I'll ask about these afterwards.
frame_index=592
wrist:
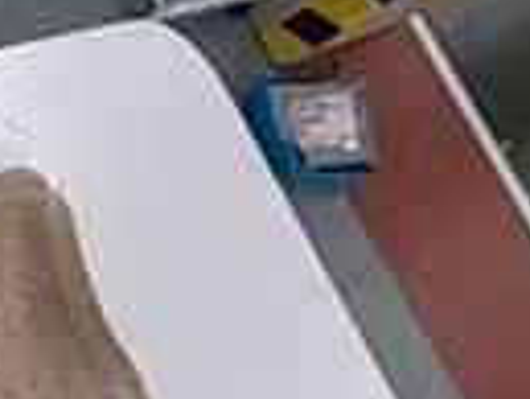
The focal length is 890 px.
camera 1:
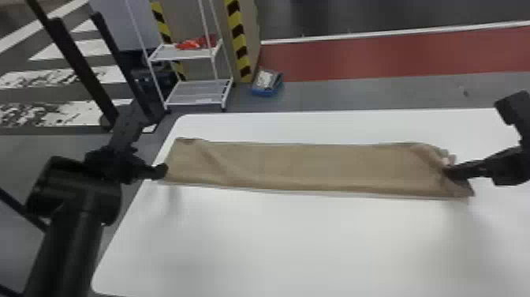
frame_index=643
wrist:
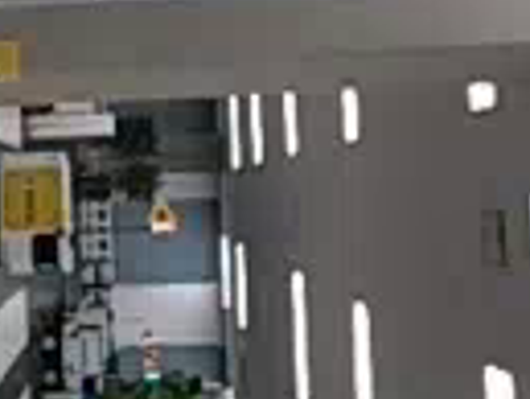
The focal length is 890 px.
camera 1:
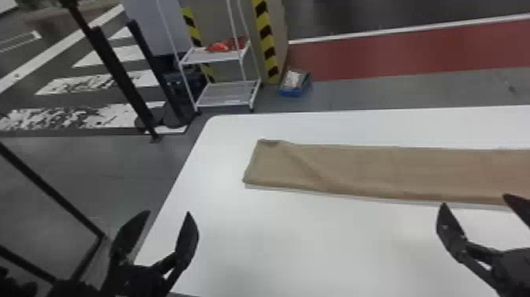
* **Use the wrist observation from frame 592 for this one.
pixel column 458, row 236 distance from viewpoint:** 2.45 metres
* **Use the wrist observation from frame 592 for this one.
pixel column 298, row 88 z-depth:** 1.94 metres
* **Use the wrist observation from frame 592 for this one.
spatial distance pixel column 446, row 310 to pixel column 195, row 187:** 1.95 metres
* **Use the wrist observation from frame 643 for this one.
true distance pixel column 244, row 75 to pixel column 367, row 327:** 4.39 metres
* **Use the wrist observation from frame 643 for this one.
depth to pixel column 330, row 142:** 7.34 metres
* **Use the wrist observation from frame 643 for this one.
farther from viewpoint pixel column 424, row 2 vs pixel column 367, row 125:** pixel column 367, row 125
